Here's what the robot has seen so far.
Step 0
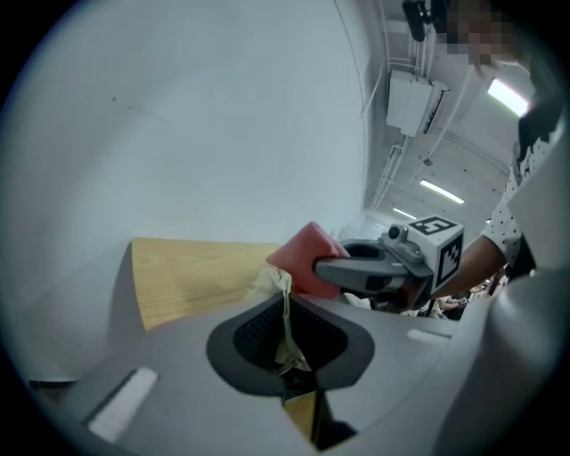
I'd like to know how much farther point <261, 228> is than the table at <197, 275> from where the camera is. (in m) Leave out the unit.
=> 0.332
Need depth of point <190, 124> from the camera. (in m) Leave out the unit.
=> 0.207
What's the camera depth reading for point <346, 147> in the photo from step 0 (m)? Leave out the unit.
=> 0.980
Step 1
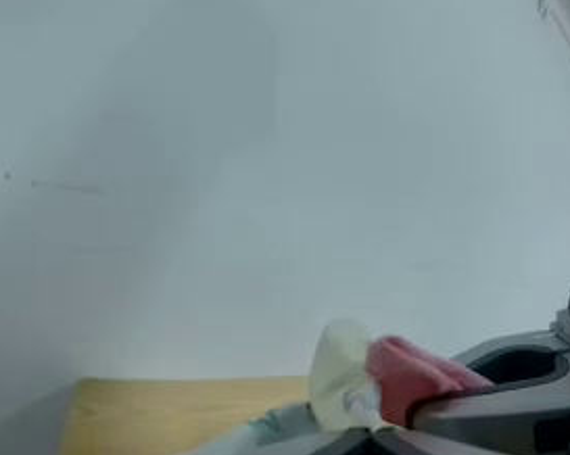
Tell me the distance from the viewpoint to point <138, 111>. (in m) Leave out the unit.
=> 0.421
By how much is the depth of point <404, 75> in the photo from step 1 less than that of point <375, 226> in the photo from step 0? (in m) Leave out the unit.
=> 3.621
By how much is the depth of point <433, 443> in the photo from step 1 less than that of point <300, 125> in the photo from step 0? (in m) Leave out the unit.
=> 0.391
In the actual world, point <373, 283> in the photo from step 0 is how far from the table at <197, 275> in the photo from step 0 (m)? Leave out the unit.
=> 0.274
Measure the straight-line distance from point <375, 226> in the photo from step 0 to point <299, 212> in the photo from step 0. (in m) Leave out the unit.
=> 4.624
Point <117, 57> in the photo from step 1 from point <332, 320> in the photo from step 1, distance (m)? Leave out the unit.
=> 0.525
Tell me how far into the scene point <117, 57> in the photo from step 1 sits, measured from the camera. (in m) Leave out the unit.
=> 0.405
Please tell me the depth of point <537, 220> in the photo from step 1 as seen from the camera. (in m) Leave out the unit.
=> 0.870
